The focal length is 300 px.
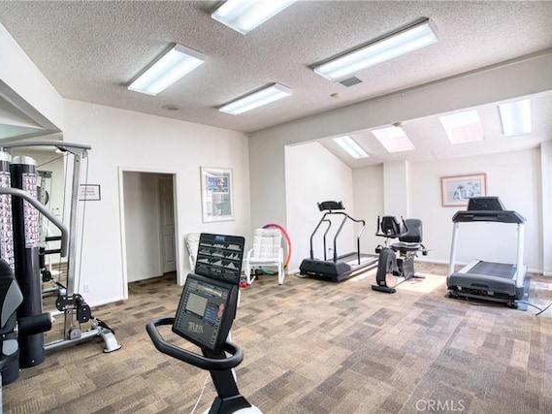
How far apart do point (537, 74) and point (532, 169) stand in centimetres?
302

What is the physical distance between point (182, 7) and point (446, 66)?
298cm

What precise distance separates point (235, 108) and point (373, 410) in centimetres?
420

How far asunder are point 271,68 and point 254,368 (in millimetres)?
3135

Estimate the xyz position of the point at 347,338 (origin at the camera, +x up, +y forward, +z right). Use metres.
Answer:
(-1.37, 3.14, 0.75)

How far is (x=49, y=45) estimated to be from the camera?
111 inches

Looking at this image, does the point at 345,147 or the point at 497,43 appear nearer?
the point at 497,43

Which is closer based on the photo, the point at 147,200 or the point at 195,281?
the point at 195,281

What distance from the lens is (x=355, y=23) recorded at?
2673 millimetres

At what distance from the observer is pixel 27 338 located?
2757 millimetres

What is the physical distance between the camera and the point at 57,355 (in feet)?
9.80

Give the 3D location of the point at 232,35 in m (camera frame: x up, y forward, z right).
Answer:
(1.58, 2.77, -0.40)

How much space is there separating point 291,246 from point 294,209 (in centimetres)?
76

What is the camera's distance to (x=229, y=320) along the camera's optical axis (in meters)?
1.25

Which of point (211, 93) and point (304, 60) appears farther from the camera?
point (211, 93)

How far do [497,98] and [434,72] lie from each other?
31.2 inches

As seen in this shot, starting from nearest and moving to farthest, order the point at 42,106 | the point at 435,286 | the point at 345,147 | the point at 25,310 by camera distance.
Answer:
the point at 25,310 → the point at 42,106 → the point at 435,286 → the point at 345,147

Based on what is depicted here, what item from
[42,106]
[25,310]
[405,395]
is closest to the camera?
[405,395]

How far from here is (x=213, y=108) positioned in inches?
189

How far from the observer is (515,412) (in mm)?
2021

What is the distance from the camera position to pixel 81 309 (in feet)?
10.2

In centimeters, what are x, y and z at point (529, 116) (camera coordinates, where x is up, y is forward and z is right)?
(144, 482, 403)

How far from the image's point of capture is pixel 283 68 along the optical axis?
349cm
